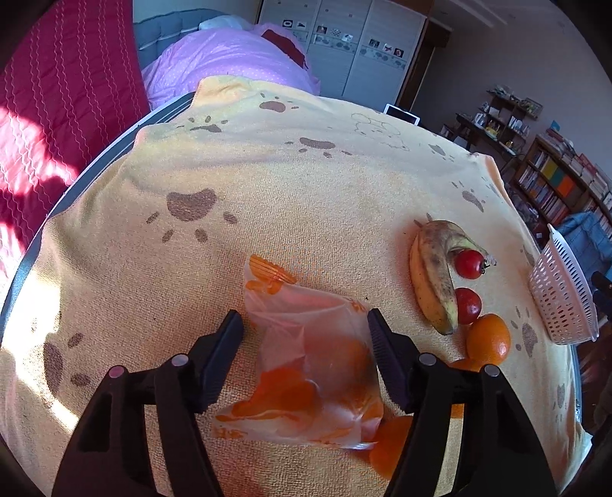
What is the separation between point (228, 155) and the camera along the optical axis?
210mm

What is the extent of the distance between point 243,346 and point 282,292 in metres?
0.037

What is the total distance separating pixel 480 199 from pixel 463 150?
228 millimetres

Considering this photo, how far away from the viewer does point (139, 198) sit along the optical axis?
0.158 m

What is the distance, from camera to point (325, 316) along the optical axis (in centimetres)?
10.9

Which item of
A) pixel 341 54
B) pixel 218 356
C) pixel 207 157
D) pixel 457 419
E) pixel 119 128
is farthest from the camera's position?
pixel 341 54

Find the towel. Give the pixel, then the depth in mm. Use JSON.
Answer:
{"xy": [306, 184], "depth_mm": 203}

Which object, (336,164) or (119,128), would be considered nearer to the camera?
(336,164)

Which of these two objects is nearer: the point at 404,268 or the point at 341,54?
the point at 404,268

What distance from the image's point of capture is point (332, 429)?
7.8cm

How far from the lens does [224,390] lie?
99 mm

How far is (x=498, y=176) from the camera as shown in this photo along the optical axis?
386 mm

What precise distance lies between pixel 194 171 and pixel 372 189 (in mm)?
171

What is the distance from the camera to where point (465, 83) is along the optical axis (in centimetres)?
235.7

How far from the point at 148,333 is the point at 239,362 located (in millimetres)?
54

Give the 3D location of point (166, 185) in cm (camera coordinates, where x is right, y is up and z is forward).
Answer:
(-11.9, 5.8, 17.3)

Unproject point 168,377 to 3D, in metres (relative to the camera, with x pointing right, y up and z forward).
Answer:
(-0.045, -0.041, 0.061)

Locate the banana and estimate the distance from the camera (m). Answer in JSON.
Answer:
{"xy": [432, 275], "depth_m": 0.145}

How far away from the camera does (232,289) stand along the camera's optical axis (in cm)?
13.4

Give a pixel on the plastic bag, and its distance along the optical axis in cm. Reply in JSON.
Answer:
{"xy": [310, 367], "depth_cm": 9.3}
